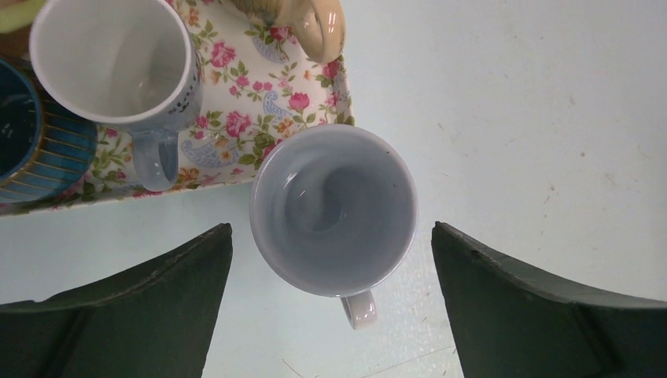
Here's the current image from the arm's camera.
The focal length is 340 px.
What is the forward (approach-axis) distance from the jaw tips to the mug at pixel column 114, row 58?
10.9 centimeters ahead.

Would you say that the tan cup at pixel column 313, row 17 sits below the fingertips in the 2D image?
No.

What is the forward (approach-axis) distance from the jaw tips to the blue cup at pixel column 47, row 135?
5.4 centimeters ahead.

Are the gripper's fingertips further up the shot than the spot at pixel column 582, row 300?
Yes.

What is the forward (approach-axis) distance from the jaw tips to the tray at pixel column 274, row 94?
14.1 centimeters ahead.

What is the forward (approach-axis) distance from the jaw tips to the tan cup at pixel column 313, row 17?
12.9 centimeters ahead.

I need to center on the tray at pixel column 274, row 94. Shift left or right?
Left for the tray at pixel column 274, row 94.

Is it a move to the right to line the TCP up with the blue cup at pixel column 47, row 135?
No

